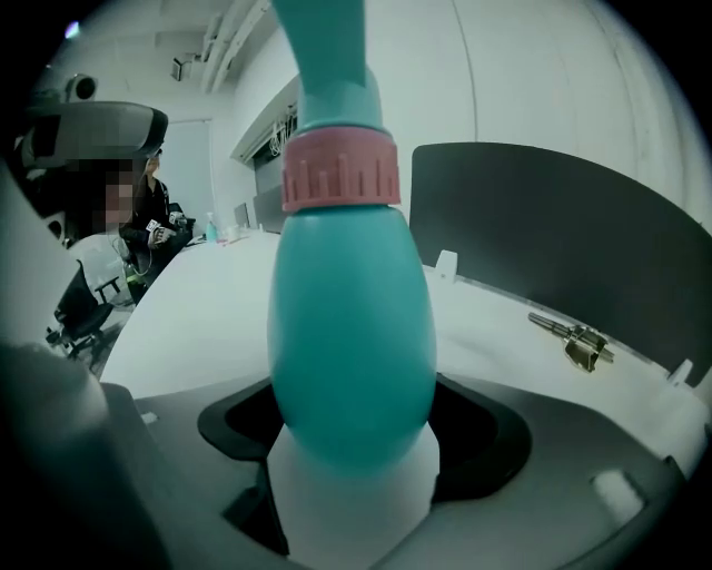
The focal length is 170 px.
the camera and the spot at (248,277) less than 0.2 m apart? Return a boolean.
false
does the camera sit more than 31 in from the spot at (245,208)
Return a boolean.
true
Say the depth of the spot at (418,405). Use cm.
5.5 cm
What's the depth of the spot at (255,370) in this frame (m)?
0.145 m
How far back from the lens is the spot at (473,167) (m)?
0.205 m
